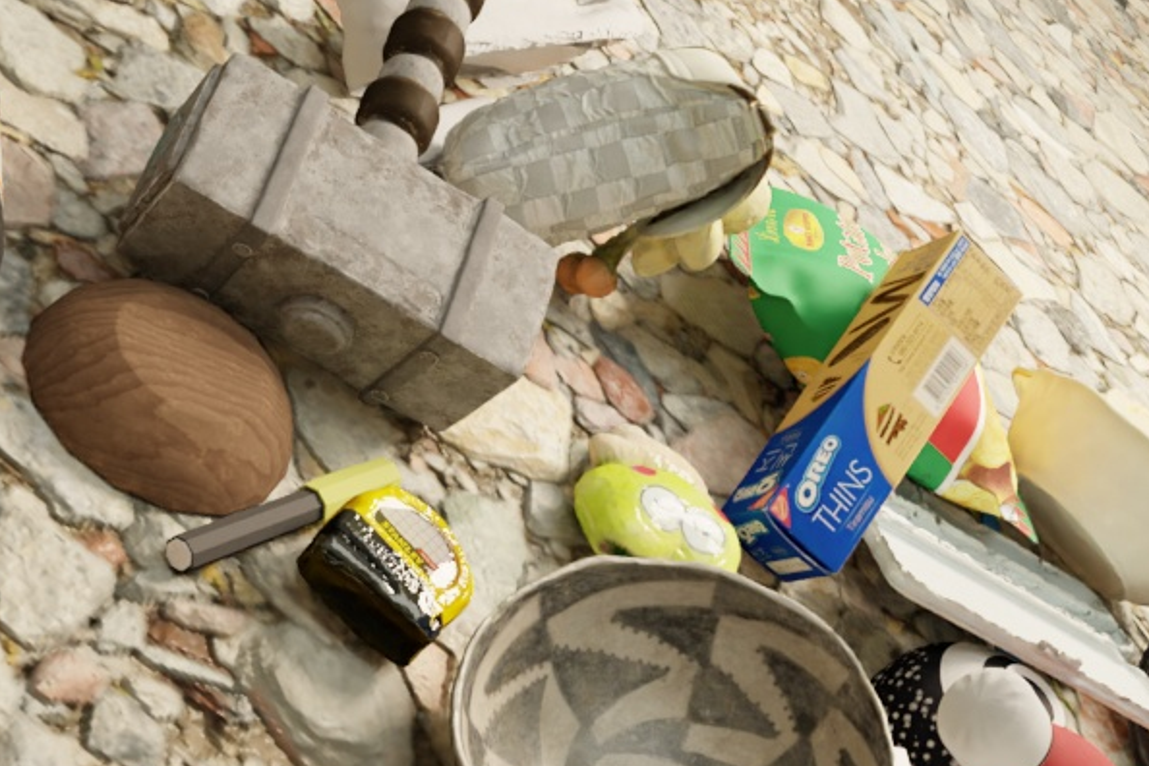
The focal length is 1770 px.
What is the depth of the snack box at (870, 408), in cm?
95.3
